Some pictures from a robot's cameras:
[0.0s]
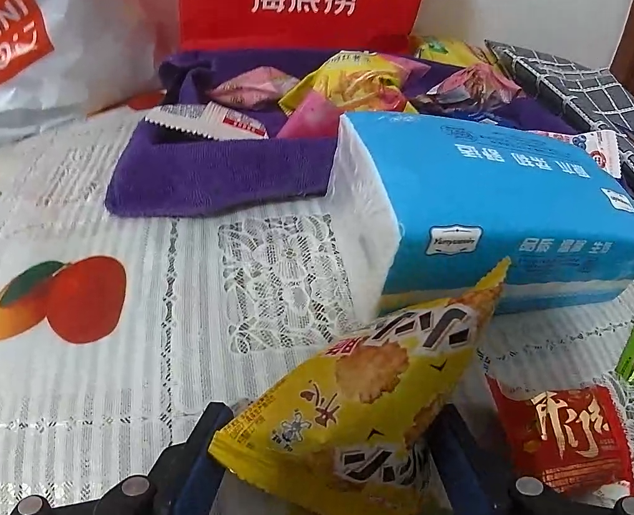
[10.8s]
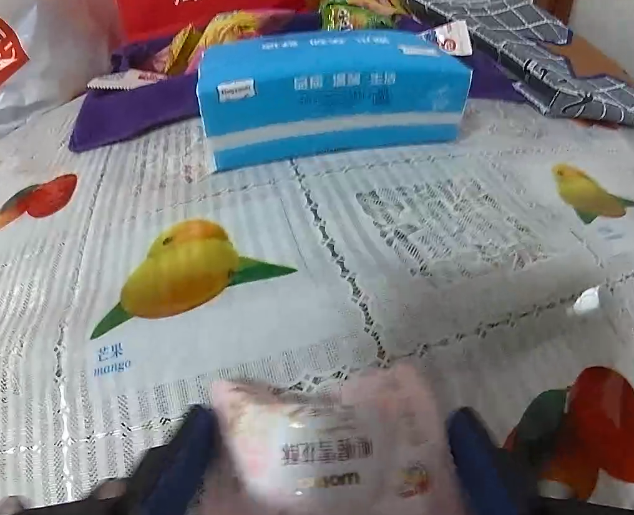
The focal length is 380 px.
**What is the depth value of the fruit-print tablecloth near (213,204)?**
0.195 m.

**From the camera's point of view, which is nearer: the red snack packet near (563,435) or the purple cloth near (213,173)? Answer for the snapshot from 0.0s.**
Pretty sure it's the red snack packet.

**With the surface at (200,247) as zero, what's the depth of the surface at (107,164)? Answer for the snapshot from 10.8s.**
The surface at (107,164) is farther by 0.066 m.

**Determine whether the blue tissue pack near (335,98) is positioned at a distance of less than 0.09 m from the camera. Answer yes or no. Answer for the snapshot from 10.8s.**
no

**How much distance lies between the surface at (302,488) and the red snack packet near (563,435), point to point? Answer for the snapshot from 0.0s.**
My estimate is 0.087 m.

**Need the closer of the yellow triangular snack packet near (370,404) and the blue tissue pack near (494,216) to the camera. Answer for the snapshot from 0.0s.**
The yellow triangular snack packet is closer.

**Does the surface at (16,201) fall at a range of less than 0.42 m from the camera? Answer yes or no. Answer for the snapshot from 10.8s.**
yes

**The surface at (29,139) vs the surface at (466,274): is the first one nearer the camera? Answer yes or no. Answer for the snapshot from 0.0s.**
no

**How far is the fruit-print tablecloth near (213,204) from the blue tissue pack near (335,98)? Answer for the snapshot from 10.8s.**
Straight line: 0.086 m.

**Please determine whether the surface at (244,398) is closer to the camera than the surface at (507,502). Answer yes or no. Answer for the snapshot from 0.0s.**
no

